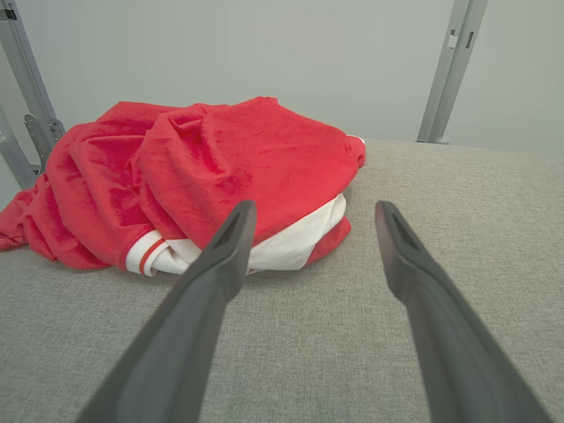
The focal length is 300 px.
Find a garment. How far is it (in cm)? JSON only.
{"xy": [156, 167], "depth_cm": 20.1}
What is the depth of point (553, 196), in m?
0.33
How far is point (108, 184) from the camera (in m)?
0.22
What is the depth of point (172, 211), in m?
0.19
